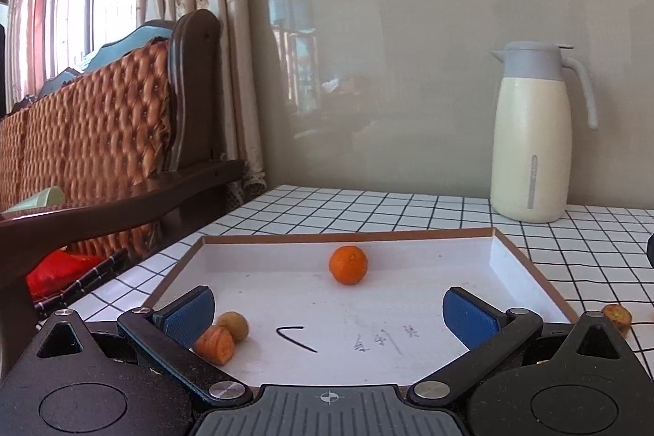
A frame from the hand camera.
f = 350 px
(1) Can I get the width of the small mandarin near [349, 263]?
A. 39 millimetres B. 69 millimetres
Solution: A
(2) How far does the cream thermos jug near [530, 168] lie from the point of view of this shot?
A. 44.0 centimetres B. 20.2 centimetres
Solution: A
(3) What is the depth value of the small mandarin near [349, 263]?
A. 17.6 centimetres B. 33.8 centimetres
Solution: B
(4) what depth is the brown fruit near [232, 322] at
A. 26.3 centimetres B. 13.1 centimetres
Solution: A
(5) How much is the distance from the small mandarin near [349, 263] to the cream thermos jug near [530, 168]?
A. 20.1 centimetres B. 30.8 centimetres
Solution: B
